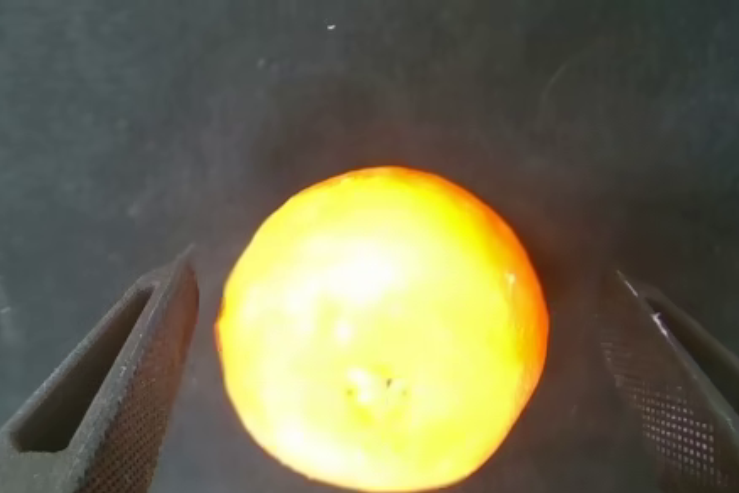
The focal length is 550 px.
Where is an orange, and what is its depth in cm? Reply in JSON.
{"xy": [382, 326], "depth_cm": 10.2}
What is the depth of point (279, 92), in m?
0.130
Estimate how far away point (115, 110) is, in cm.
13.4
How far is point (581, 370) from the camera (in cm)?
15.6
